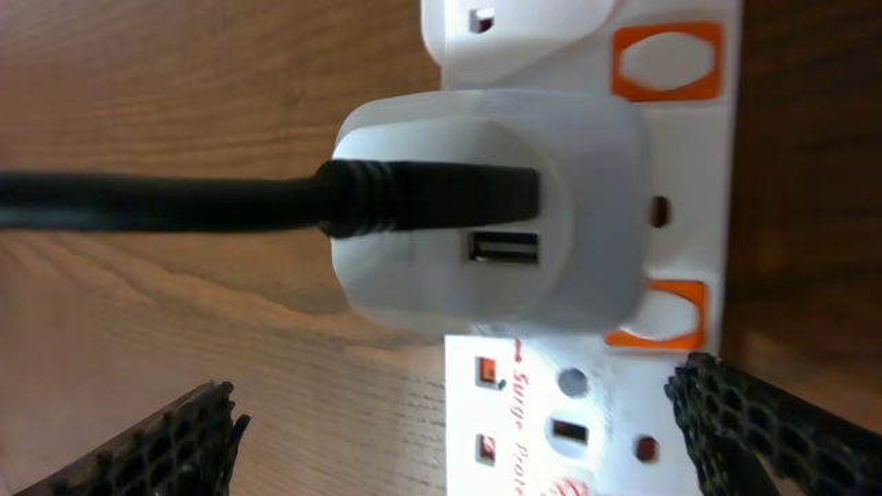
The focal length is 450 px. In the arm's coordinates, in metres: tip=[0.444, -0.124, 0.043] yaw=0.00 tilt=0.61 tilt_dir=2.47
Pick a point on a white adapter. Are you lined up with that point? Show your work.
White adapter: pixel (500, 292)
Going straight down, the gripper lands at: (486, 370)
Gap right in the picture ≈ 0.017 m
Gap up in the picture ≈ 0.027 m
Picture right, in the arm's axes = (cos(yaw), sin(yaw)) = (cos(0.00), sin(0.00)) = (1.000, 0.000)
Picture up, in the arm's axes = (-sin(yaw), cos(yaw)) = (0.000, 1.000)
Move = gap right · picture right + gap up · picture up = 0.017 · (1.000, 0.000) + 0.027 · (0.000, 1.000) = (0.017, 0.027) m
New position = tip + move = (0.444, -0.124) + (0.017, 0.027) = (0.461, -0.097) m
Distance to move = √(0.017² + 0.027²) = 0.032 m
Lined up (within 0.02 m)? 0.032 ≥ 0.02, so no
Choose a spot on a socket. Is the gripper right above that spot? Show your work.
Socket: pixel (579, 412)
Going straight down, the gripper lands at: (486, 370)
Gap right in the picture ≈ 0.025 m
Gap up in the picture ≈ -0.007 m
Picture right, in the arm's axes = (cos(yaw), sin(yaw)) = (cos(0.00), sin(0.00)) = (1.000, 0.000)
Picture up, in the arm's axes = (-sin(yaw), cos(yaw)) = (0.000, 1.000)
Move = gap right · picture right + gap up · picture up = 0.025 · (1.000, 0.000) + (-0.007) · (0.000, 1.000) = (0.025, -0.007) m
New position = tip + move = (0.444, -0.124) + (0.025, -0.007) = (0.469, -0.131) m
Distance to move = √(0.025² + (-0.007)²) = 0.026 m
Lined up (within 0.02 m)? 0.026 ≥ 0.02, so no
